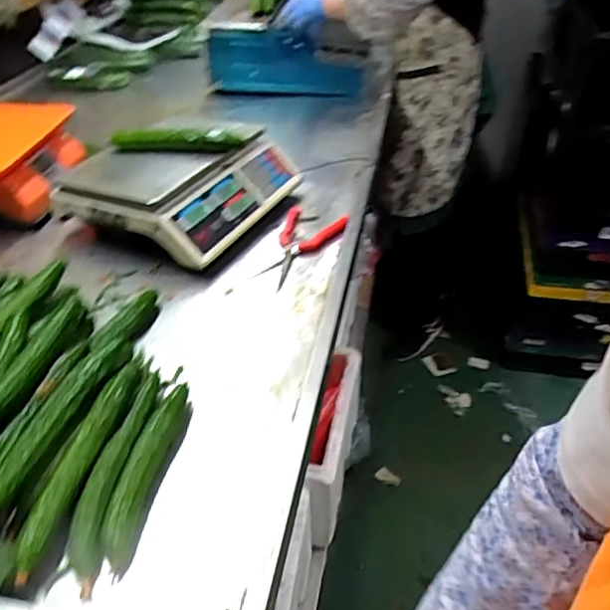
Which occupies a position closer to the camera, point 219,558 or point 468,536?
point 468,536

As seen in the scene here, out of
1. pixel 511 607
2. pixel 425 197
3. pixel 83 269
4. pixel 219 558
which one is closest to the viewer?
pixel 511 607

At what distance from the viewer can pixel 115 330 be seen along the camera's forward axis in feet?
2.46

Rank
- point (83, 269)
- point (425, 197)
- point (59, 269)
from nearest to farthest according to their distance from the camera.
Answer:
1. point (59, 269)
2. point (83, 269)
3. point (425, 197)

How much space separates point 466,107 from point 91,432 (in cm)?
125.9

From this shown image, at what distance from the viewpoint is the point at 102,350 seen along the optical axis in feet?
2.26

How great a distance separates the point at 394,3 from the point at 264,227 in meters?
0.59

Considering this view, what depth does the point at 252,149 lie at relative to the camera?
1.05 m

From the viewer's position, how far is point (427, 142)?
1521 mm

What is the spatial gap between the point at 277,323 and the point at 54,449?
1.148ft

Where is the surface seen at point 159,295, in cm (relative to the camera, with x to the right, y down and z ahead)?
(-21.7, -1.5, 85.7)

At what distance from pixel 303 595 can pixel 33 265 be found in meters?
0.79

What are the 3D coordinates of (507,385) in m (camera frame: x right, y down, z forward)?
(0.610, 0.244, 1.742)

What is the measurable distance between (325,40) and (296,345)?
0.94 meters

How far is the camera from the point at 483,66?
1.43 metres

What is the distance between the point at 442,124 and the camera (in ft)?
4.91

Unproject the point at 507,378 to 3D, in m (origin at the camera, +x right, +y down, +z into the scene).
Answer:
(0.616, 0.225, 1.759)

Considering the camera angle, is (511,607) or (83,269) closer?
(511,607)

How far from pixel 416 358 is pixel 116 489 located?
1.41 meters

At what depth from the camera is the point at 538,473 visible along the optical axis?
1.263ft

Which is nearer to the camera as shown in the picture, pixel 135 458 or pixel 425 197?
pixel 135 458

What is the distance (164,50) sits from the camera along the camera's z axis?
1.73m

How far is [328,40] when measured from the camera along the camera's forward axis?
1.40 m
